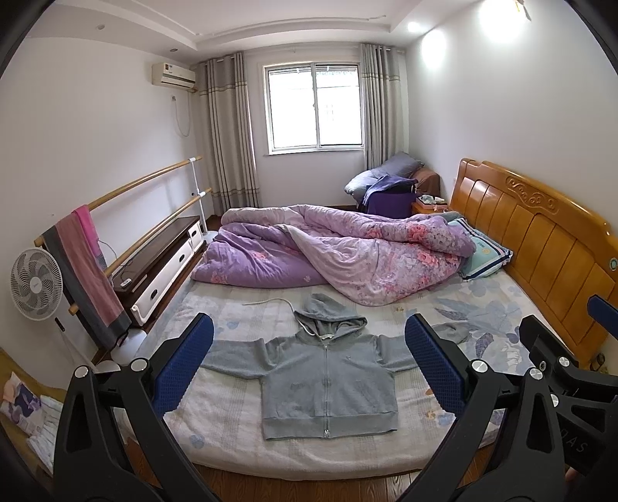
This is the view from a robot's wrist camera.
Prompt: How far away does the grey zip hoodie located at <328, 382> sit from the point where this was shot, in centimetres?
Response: About 73.7 cm.

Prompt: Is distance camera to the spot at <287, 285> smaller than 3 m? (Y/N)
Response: Y.

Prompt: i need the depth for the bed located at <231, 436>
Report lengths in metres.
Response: About 0.543 m.

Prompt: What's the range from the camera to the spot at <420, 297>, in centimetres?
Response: About 108.8 cm.

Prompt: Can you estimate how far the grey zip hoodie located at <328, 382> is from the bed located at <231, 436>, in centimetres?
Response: About 39.2 cm.

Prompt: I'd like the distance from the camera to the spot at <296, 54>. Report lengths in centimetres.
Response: About 251.2 cm.

